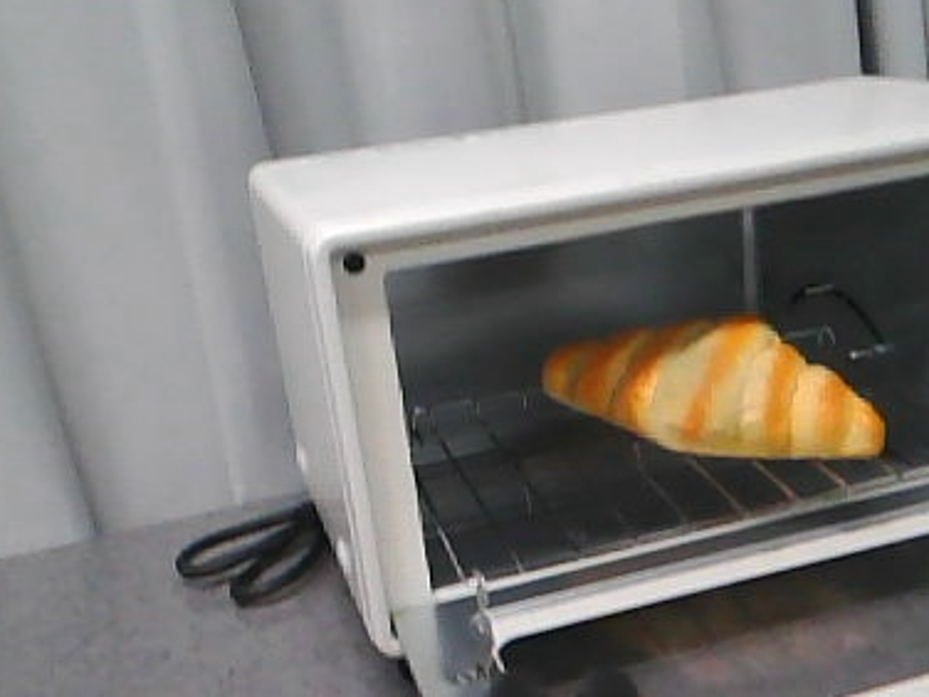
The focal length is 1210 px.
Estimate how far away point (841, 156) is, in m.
0.472
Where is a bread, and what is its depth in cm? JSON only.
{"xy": [702, 386], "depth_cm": 49.7}
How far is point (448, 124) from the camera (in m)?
0.693
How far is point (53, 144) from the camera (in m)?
0.625
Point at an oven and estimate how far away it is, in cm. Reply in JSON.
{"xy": [851, 629], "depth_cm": 52.1}
